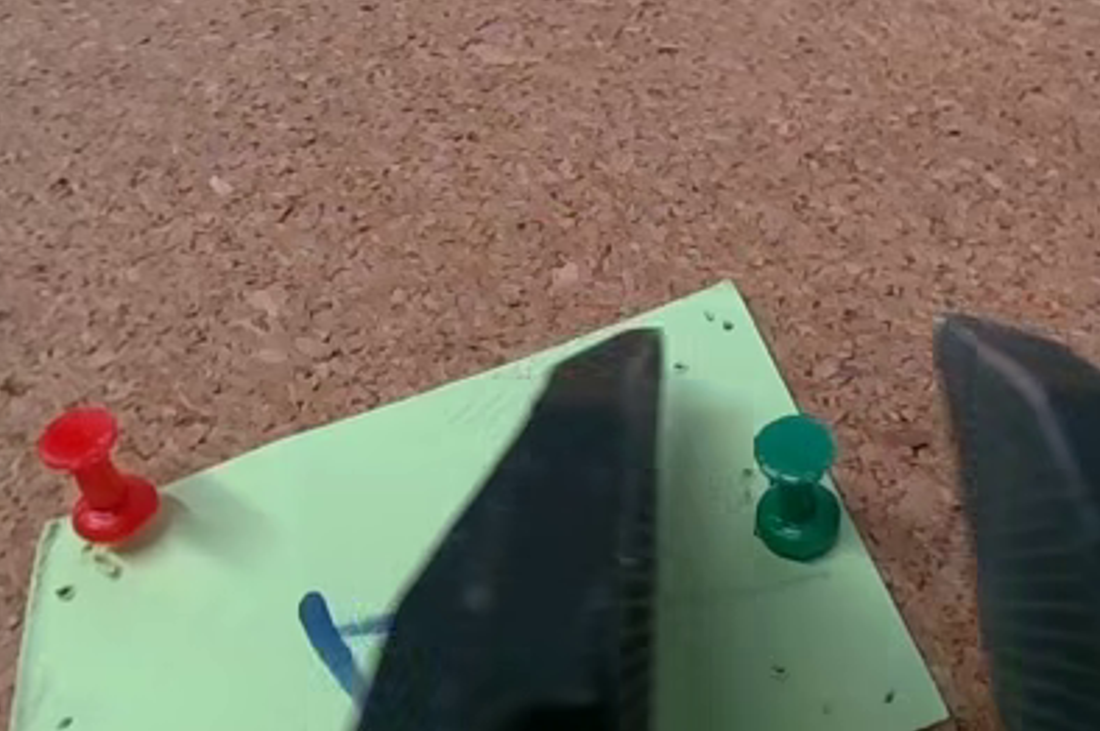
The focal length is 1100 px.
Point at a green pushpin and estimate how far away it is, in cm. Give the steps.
Position in the image: (794, 447)
Edge pixels: (794, 416), (799, 559)
Apparent size = sqrt((799 - 794)**2 + (559 - 416)**2) = 143 px
Real size ~ 1.3 cm
Depth = focal length * real size / apparent size = 1100 * 1.3 / 143 = 10.0 cm
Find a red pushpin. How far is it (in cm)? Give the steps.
Position in the image: (115, 503)
Edge pixels: (62, 417), (130, 533)
Apparent size = sqrt((130 - 62)**2 + (533 - 417)**2) = 134 px
Real size ~ 1.3 cm
Depth = focal length * real size / apparent size = 1100 * 1.3 / 134 = 10.7 cm
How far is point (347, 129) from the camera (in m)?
0.148
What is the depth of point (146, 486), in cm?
10.8
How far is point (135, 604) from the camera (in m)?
0.101
